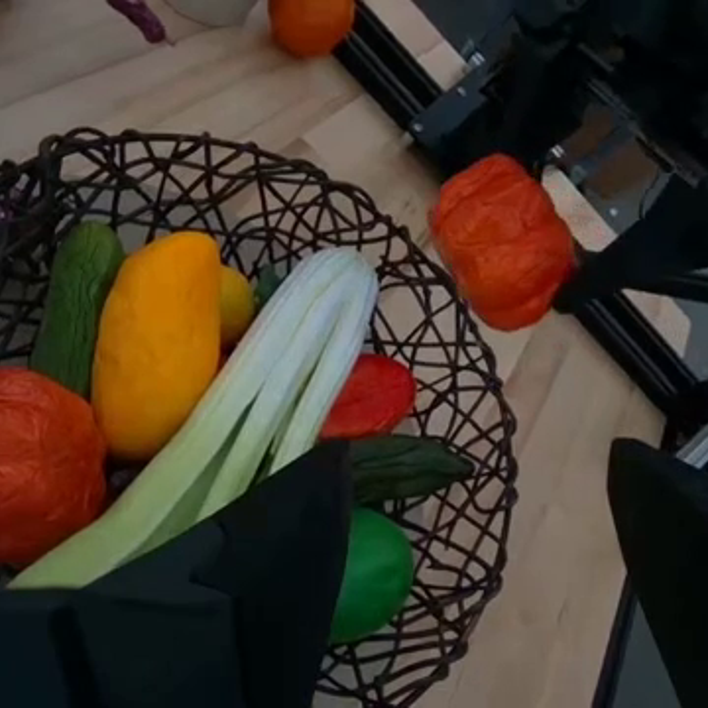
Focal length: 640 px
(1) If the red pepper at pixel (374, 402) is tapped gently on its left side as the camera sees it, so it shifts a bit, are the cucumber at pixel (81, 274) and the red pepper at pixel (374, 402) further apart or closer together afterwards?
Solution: further apart
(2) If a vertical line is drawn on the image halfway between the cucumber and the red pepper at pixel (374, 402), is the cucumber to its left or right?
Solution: left
